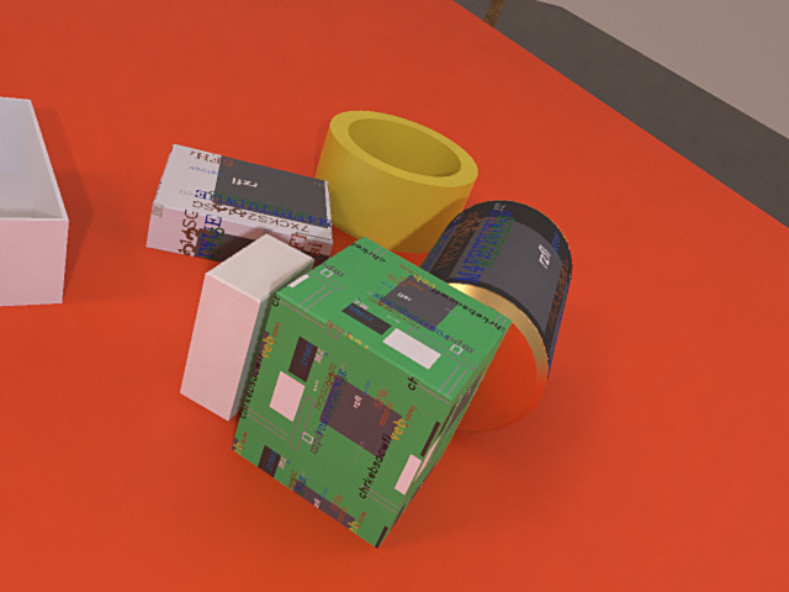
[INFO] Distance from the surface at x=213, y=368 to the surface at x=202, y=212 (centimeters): 11
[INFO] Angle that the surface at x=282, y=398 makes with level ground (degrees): 90
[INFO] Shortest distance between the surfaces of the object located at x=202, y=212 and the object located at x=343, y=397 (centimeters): 8
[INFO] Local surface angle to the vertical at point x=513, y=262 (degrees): 86
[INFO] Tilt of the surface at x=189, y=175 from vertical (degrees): 90
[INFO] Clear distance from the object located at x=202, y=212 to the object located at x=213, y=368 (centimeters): 6
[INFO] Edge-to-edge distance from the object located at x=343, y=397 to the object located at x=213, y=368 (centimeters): 1
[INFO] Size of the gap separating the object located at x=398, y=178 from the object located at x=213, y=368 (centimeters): 14
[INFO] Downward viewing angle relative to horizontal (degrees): 32
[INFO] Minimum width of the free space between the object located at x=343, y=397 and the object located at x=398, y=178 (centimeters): 13
